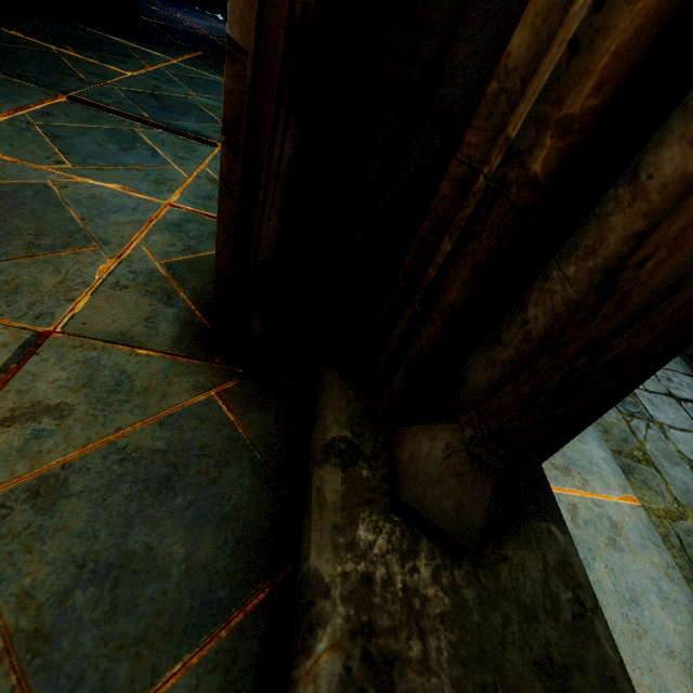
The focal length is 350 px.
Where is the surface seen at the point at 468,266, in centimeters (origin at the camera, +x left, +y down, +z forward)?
(-23, -15, 64)

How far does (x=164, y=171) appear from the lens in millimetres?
2244

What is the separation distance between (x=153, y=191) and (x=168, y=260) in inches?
27.3

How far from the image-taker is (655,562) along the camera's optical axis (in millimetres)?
2004

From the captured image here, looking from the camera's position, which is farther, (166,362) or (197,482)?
(166,362)

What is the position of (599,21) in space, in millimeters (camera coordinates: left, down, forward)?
(-337, -433, 461)

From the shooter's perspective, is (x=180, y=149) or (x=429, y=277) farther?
(x=180, y=149)

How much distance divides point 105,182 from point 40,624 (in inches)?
81.8

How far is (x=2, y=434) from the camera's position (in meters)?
0.94

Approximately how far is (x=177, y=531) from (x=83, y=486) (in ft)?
0.89

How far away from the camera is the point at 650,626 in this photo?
173cm

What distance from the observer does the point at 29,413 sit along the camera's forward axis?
99 cm

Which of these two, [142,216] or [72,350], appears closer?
[72,350]

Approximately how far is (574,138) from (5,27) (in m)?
5.02

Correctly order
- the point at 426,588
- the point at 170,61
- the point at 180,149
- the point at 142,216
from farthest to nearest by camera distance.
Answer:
the point at 170,61, the point at 180,149, the point at 142,216, the point at 426,588

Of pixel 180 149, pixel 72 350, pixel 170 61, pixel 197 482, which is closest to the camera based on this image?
pixel 197 482

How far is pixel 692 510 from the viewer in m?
2.81

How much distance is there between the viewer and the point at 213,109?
3.29 m

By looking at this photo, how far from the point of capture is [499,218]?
1.90 feet

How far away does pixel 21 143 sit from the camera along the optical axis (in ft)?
6.46

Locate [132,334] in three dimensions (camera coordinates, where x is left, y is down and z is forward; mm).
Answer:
(812, -47, 1315)

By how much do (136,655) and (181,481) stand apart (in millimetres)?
373

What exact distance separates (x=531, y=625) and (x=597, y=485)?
2009 millimetres
